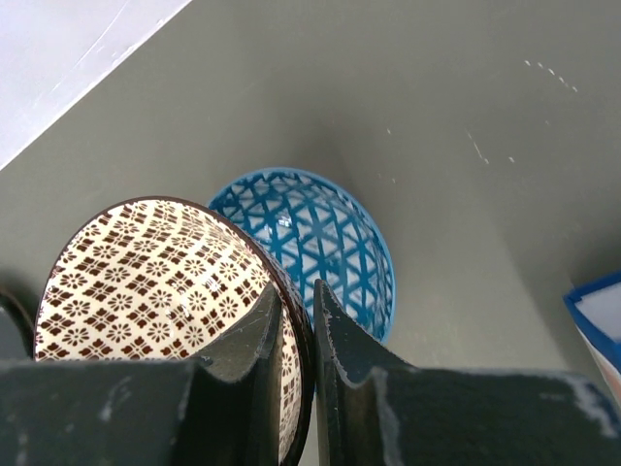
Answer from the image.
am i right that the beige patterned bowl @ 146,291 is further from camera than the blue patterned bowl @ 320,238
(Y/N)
N
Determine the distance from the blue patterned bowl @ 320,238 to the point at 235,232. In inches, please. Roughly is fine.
4
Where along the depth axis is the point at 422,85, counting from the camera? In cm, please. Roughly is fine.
21
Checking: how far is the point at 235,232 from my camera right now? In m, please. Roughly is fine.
0.13
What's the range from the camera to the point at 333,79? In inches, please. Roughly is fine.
9
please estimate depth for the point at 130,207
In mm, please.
143
